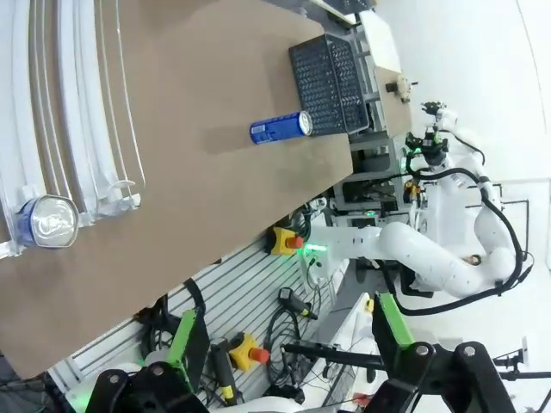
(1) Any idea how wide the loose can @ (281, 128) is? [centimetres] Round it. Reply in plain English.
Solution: The width across the loose can @ (281, 128) works out to 5 centimetres.
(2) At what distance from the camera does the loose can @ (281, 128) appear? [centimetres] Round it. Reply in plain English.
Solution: The loose can @ (281, 128) is at a depth of 64 centimetres.
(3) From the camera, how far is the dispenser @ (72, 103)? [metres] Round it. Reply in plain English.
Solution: Relative to the camera, the dispenser @ (72, 103) sits at a depth of 0.35 metres.
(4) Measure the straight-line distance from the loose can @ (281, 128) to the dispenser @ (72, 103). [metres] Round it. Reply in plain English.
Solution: Measured point to point, the loose can @ (281, 128) and the dispenser @ (72, 103) are 0.41 metres apart.
